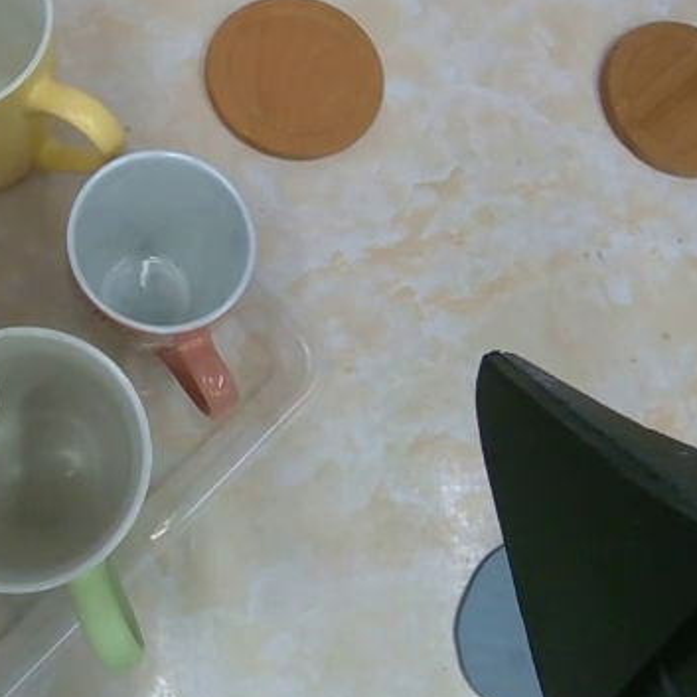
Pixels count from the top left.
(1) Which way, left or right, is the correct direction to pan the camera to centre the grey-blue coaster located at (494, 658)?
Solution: right
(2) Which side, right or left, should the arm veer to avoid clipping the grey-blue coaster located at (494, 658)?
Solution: left
